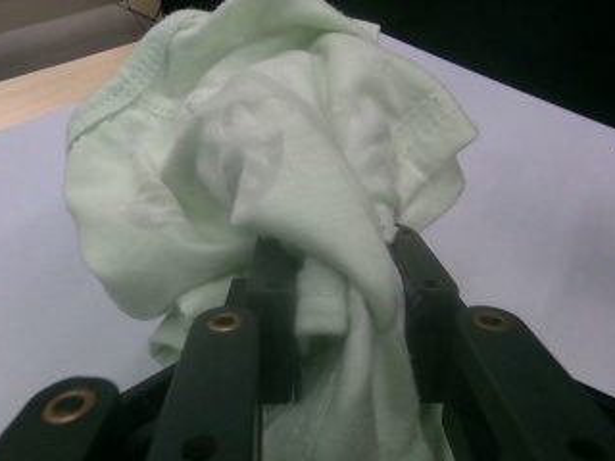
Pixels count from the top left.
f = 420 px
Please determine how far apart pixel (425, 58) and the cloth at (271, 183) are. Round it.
It's about 45 centimetres.
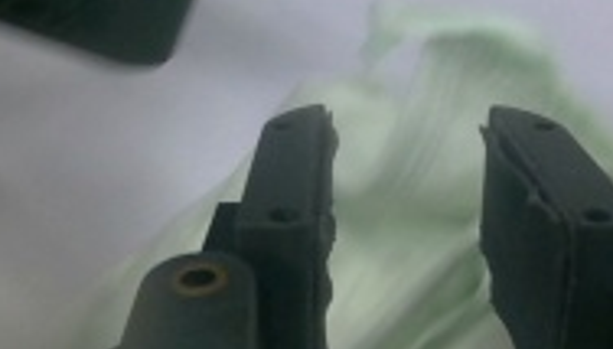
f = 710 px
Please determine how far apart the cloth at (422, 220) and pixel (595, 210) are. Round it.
It's about 10 centimetres.
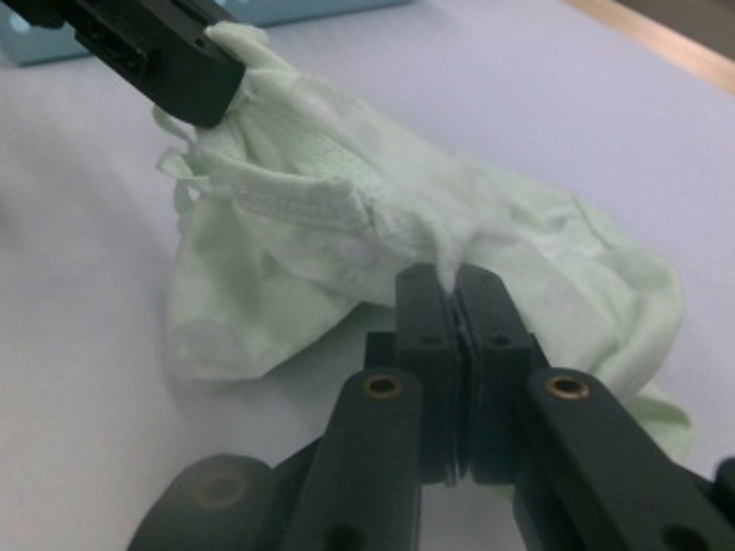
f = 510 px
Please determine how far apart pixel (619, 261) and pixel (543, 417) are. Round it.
It's about 12 centimetres.
